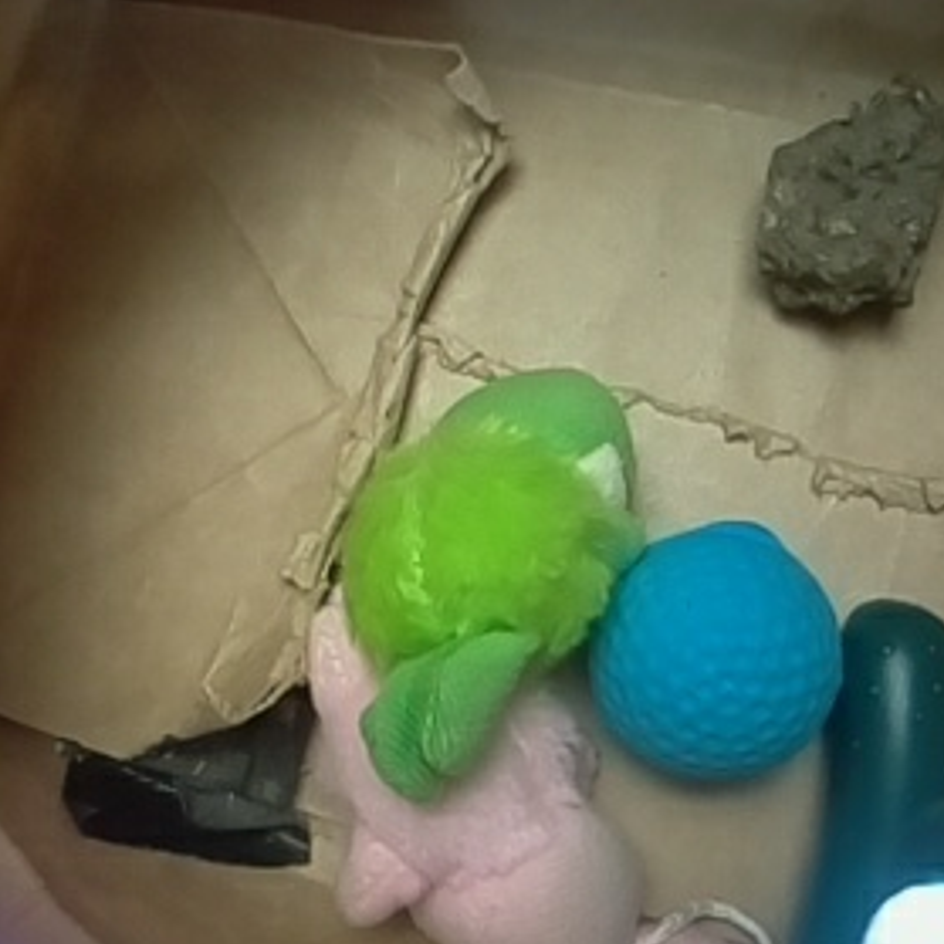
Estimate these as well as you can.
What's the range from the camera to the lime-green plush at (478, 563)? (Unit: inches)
6.3in.
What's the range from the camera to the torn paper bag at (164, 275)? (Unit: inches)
9.1in.
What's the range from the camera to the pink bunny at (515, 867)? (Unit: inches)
6.9in.
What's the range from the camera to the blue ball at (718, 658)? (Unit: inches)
6.7in.
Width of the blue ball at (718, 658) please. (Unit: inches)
1.6in.
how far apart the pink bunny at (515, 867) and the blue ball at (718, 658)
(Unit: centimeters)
4.6cm.
